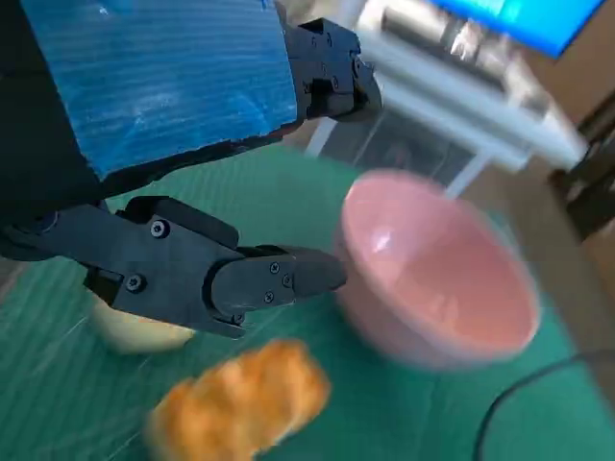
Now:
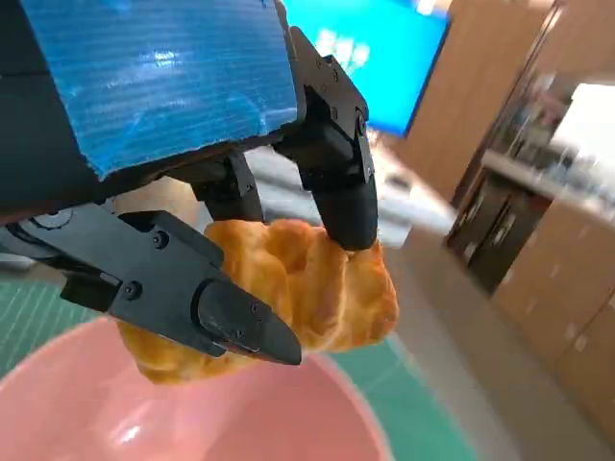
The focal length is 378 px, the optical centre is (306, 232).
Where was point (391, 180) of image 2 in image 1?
[527, 100]
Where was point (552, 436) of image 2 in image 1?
[598, 375]
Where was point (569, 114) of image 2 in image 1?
out of view
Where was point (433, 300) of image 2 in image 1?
[519, 231]
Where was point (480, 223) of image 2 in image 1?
[600, 164]
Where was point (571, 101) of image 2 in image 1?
out of view
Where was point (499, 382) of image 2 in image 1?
[562, 319]
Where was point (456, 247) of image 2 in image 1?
[561, 184]
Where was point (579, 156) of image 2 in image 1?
out of view
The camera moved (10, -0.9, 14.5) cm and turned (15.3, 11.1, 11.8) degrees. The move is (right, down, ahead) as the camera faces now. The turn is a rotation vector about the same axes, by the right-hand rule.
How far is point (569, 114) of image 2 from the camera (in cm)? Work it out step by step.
In image 1: out of view, so can't triangulate
Depth ≈ 247.6 cm
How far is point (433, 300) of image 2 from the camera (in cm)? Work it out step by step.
In image 1: (519, 231)
Lens distortion: small
Corrected for the turn = (519, 231) rotated by (-15.3, -11.1, -11.8) degrees = (440, 295)
Shift in x = 440 - 433 = 7 px, too small to triangulate
Depth ≈ 233.2 cm
